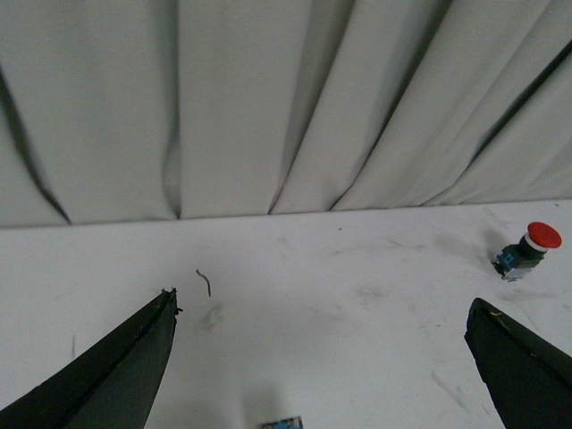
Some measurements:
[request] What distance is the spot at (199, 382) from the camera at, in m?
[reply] It's 0.306 metres away.
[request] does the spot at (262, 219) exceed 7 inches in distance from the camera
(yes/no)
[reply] yes
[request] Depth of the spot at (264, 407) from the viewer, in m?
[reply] The depth is 0.301 metres.
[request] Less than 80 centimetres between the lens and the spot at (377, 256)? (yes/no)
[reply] yes
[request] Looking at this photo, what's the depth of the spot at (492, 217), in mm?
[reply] It's roughly 530 millimetres from the lens.
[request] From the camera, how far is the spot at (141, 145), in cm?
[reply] Close to 30.7 centimetres.
